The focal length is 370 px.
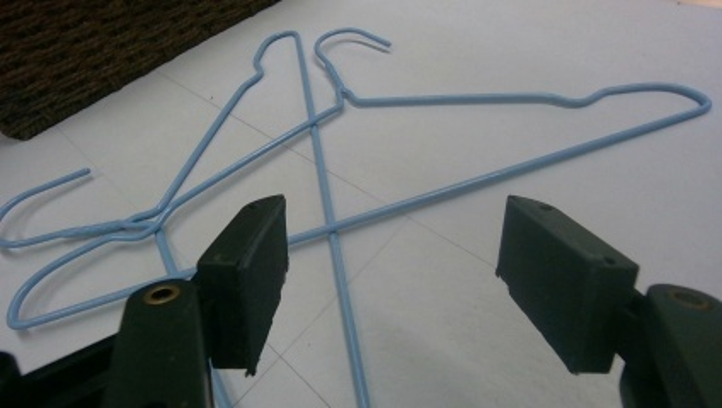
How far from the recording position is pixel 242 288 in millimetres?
68

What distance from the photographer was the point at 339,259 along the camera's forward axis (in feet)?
0.611

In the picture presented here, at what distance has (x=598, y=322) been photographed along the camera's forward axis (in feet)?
0.230

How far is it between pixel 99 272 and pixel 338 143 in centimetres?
15.5

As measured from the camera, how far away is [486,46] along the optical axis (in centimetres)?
29.2

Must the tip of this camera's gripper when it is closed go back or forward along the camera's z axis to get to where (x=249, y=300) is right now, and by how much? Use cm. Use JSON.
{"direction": "back", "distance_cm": 4.2}

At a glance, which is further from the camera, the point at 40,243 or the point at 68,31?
the point at 68,31

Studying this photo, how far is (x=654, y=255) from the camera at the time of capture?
16.8 centimetres

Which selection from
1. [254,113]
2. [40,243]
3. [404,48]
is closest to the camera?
[40,243]

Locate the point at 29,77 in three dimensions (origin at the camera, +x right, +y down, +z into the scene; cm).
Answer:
(-24.5, -9.4, 27.3)

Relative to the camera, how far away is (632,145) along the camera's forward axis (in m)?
0.211

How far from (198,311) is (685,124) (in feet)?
0.900

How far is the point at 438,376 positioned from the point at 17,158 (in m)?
0.330

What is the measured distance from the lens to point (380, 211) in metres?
0.201

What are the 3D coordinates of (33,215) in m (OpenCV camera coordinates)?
(-0.210, 0.007, 0.235)

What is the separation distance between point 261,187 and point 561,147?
0.180 m

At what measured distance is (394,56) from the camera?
300mm

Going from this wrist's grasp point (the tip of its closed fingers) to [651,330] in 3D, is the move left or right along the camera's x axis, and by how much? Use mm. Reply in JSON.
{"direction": "right", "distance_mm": 40}

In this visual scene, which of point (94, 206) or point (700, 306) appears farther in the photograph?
point (94, 206)

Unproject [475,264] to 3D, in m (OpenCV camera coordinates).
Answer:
(0.055, 0.029, 0.176)

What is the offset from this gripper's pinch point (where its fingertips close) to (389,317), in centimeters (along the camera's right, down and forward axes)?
(0.4, 4.4, 5.3)

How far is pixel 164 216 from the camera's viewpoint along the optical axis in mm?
218

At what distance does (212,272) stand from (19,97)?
0.318 metres

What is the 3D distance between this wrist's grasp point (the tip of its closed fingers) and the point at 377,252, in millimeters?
78

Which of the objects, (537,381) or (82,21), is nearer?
(537,381)

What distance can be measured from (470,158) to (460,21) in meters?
0.170

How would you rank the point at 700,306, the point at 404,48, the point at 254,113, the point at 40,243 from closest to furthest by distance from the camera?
1. the point at 700,306
2. the point at 40,243
3. the point at 254,113
4. the point at 404,48
